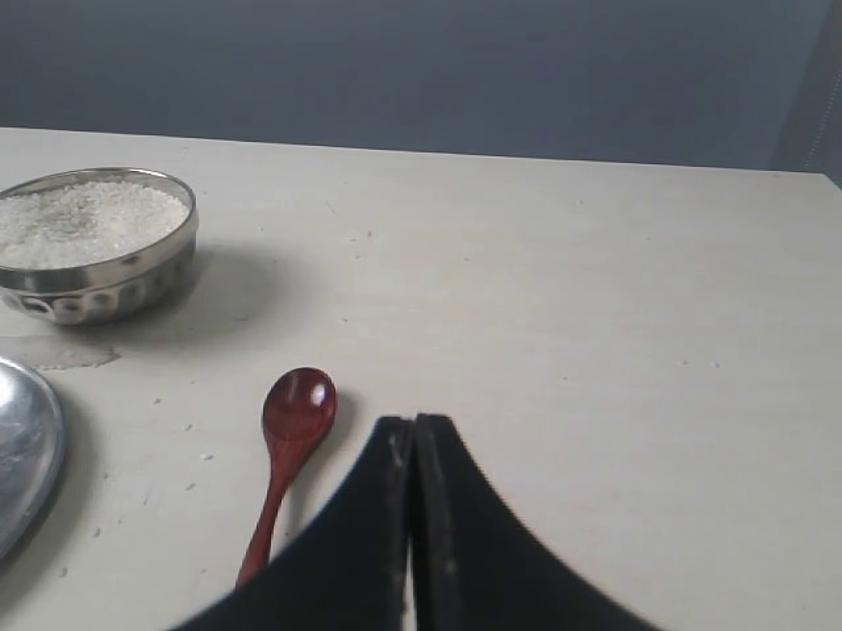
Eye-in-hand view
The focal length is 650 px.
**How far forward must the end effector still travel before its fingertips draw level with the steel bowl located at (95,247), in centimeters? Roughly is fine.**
29 centimeters

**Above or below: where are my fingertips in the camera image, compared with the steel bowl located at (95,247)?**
Below

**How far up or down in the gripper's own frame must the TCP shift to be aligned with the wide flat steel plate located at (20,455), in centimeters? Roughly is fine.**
Down 12 centimeters

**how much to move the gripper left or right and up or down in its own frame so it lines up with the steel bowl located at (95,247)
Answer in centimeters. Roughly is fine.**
Left 20 centimeters, then down 5 centimeters

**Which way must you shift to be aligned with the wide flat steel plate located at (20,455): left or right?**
Left

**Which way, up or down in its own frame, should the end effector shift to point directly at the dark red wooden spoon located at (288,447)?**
Down

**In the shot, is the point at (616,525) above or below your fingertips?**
Below

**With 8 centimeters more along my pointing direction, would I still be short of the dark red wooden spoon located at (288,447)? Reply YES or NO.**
YES

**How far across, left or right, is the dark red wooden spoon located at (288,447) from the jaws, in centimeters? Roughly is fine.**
Left 6 centimeters

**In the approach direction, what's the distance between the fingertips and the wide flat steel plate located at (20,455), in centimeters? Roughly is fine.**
18 centimeters

